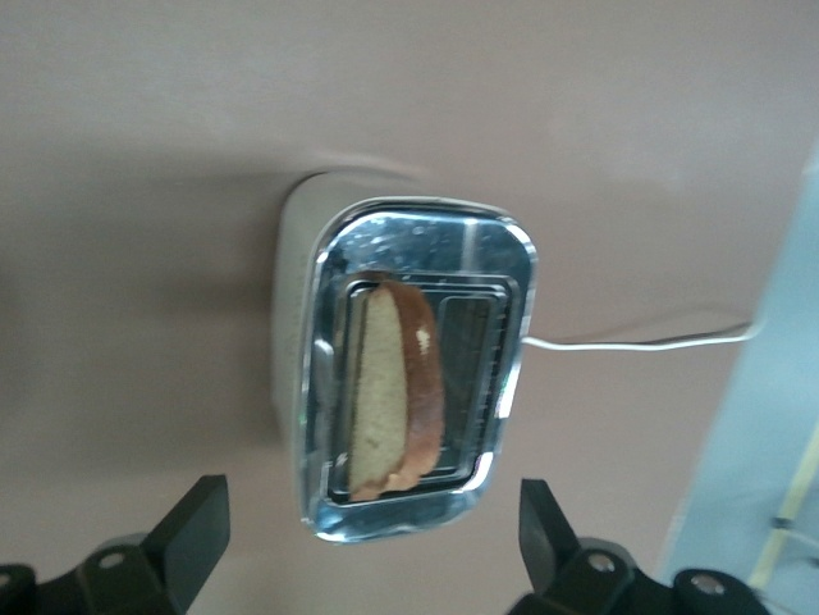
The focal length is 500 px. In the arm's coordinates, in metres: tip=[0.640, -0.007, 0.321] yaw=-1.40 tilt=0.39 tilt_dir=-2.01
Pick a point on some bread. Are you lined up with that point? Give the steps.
Bread: pixel (399, 387)
Spot straight below the gripper: (311, 332)
Gap right in the picture ≈ 0.032 m
Gap up in the picture ≈ -0.008 m
Picture right, in the arm's axes = (cos(yaw), sin(yaw)) = (cos(-1.40), sin(-1.40)) = (0.170, -0.985)
Picture up, in the arm's axes = (-sin(yaw), cos(yaw)) = (0.985, 0.170)
Move = gap right × picture right + gap up × picture up = 0.032 × (0.170, -0.985) + (-0.008) × (0.985, 0.170) = (-0.002, -0.033) m
Target = tip + move = (0.640, -0.007) + (-0.002, -0.033) = (0.638, -0.040) m
Length of the move = √((-0.002)² + (-0.033)²) = 0.033 m
Lined up (within 0.02 m)? 0.033 ≥ 0.02, so no
